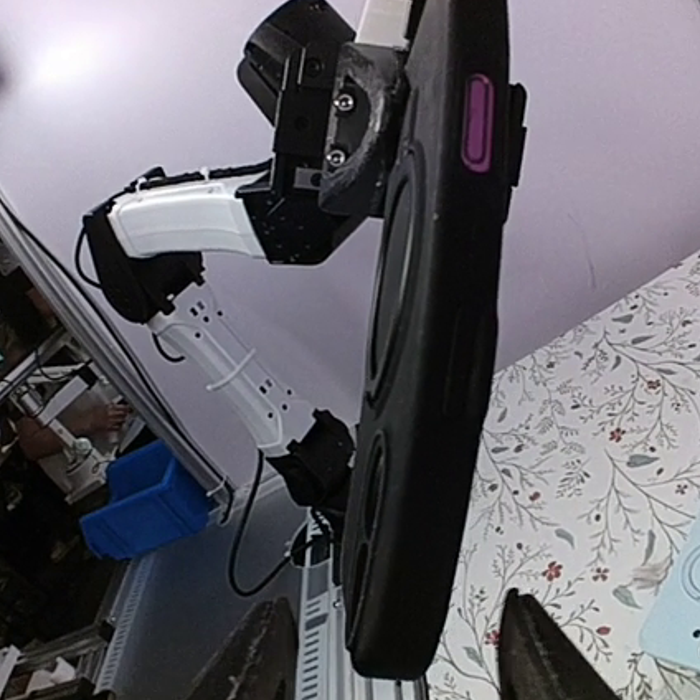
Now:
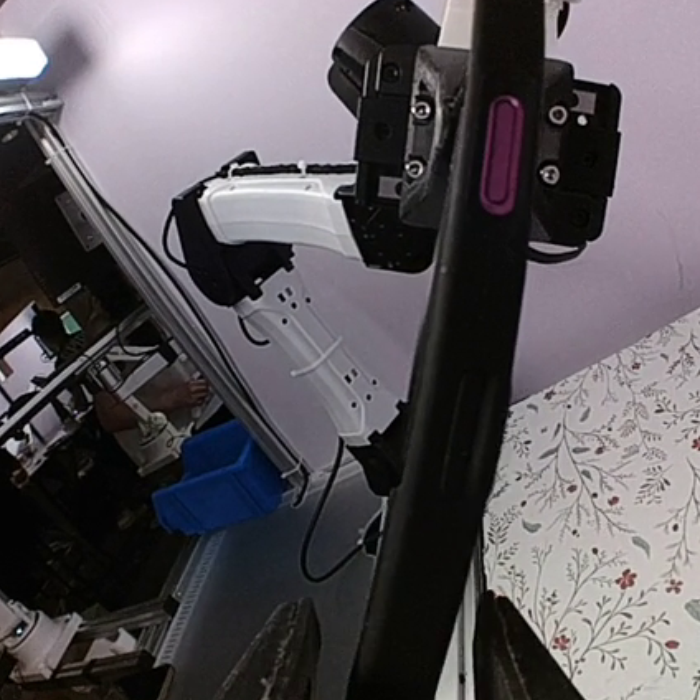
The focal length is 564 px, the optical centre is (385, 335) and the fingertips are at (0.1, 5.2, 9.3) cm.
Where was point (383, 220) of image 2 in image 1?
[284, 213]
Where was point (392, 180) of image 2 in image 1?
[308, 172]
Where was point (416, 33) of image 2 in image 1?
[330, 34]
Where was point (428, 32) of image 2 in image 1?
[342, 33]
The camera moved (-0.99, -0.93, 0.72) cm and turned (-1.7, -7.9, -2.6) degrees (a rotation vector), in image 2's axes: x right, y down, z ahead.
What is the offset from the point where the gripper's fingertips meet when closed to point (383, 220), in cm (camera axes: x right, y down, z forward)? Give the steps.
Match in image 1: (284, 213)
Lens distortion: too large to triangulate
Depth ≈ 33.0 cm
Right of the camera = (x - centre x) · depth / focal length = (383 - 385) · 33.0 / 564 = -0.1 cm
Down from the camera = (y - centre y) · depth / focal length = (220 - 335) · 33.0 / 564 = -6.7 cm
From the fingertips = (right, down, depth) - fingertips = (-0.1, -6.7, 33.0) - (0.1, 5.2, 9.3) = (-0.2, -11.9, 23.7) cm
Is that point where the fingertips would close? no
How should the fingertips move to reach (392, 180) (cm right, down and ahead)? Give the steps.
Match in image 1: (308, 172)
Lens distortion: too large to triangulate
Depth ≈ 22.4 cm
Right of the camera = (x - centre x) · depth / focal length = (392 - 385) · 22.4 / 564 = 0.3 cm
Down from the camera = (y - centre y) · depth / focal length = (180 - 335) · 22.4 / 564 = -6.2 cm
From the fingertips = (right, down, depth) - fingertips = (0.3, -6.2, 22.4) - (0.1, 5.2, 9.3) = (0.2, -11.4, 13.1) cm
Is that point where the fingertips would close? no
